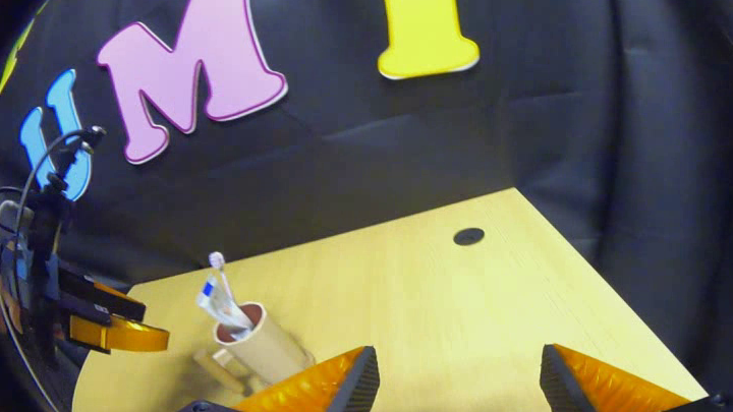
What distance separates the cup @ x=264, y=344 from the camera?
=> 0.318 m.
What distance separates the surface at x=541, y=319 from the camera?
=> 0.308 m.
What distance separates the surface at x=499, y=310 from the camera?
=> 0.350 m.
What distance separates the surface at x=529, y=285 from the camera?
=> 0.365 m.
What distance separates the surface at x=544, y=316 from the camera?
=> 0.309 m.
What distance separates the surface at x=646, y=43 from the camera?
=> 0.318 m.
